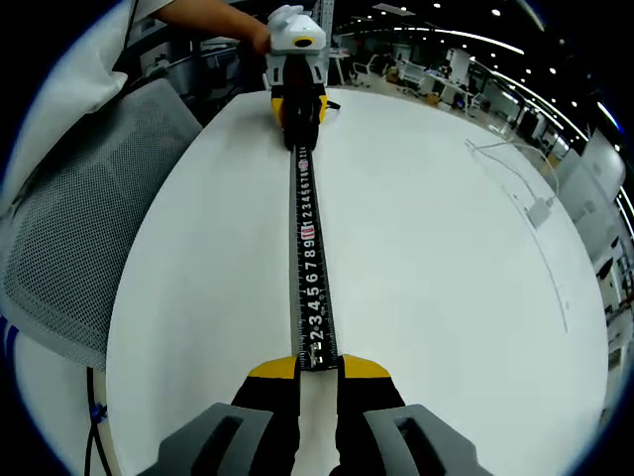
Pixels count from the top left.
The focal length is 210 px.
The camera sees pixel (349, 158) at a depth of 238 mm.
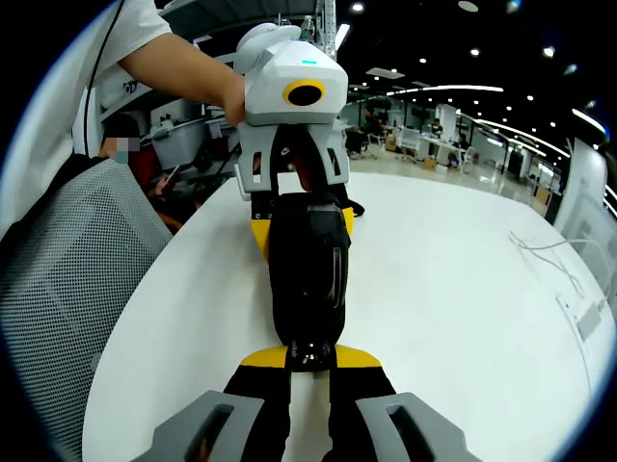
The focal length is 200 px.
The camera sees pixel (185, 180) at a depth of 1041 mm.
